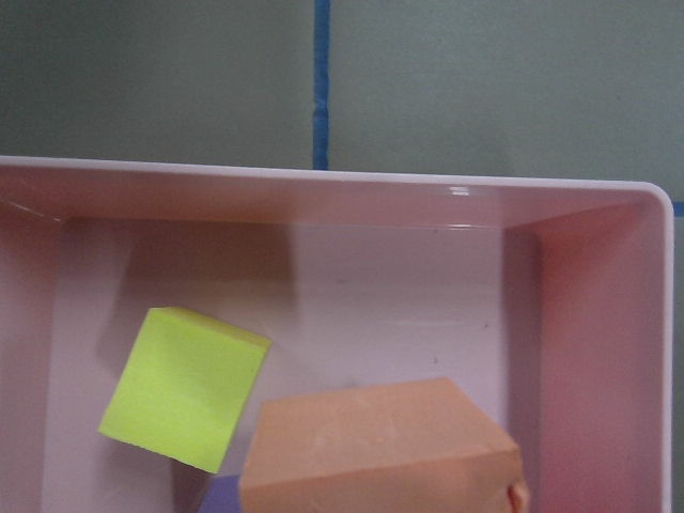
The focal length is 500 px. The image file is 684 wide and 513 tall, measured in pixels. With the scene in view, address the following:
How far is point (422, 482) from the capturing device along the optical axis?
0.12 metres

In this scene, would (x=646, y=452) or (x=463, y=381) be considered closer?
(x=646, y=452)

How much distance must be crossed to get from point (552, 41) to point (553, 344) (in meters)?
0.20

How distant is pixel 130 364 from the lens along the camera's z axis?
0.24 meters

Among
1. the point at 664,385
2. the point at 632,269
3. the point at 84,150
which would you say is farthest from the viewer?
the point at 84,150

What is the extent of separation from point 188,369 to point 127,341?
0.259 feet

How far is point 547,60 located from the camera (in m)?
0.34

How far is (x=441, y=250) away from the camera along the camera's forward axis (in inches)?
12.60

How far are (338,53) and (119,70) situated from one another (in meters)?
0.14

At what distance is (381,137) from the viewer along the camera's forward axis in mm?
323

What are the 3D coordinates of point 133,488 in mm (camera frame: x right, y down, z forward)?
(-125, 137, 295)

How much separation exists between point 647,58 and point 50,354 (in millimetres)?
436

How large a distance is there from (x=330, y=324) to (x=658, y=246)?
0.592ft

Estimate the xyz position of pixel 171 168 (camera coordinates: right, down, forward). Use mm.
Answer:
(-72, -38, 209)

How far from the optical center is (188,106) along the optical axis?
12.35 inches

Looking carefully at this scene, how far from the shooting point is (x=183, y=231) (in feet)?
1.01

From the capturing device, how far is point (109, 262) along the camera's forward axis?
30.2cm

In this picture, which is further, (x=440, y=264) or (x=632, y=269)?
(x=440, y=264)

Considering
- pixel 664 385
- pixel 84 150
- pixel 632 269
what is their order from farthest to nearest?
pixel 84 150
pixel 632 269
pixel 664 385

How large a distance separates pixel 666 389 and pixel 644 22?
10.36 inches

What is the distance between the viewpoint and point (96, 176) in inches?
8.55

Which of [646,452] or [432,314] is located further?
[432,314]

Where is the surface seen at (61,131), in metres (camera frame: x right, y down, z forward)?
(-0.173, -0.079, 0.306)
